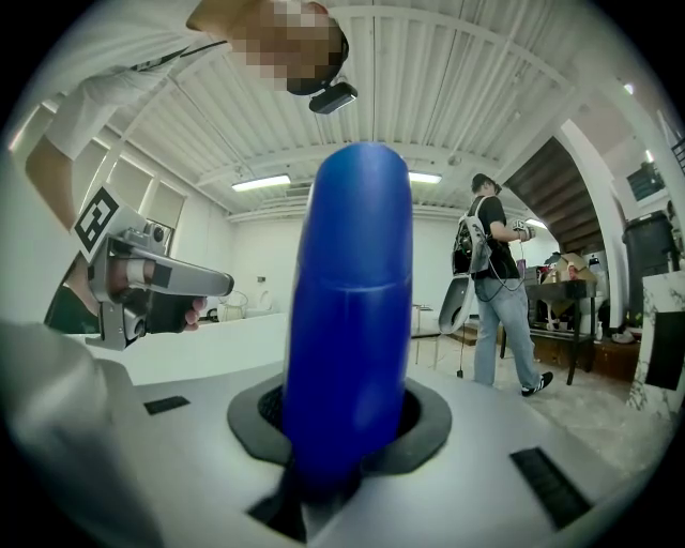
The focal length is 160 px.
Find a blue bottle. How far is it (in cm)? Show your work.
Location: (350, 315)
Opposite edges: (292, 312), (409, 324)
Apparent size = √((409 − 292)² + (324 − 312)²) = 118 px
Real size ≈ 8.4 cm
Distance from the camera = focal length × real size ÷ apparent size = 160 × 8.4 ÷ 118 = 11.4 cm
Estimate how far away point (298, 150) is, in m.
2.006
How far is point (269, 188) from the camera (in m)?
2.948
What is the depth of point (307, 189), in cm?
274.9
